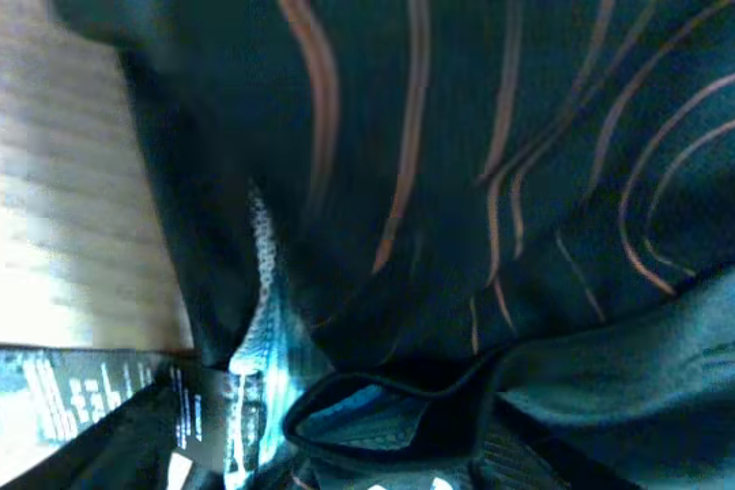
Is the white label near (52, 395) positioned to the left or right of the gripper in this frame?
left
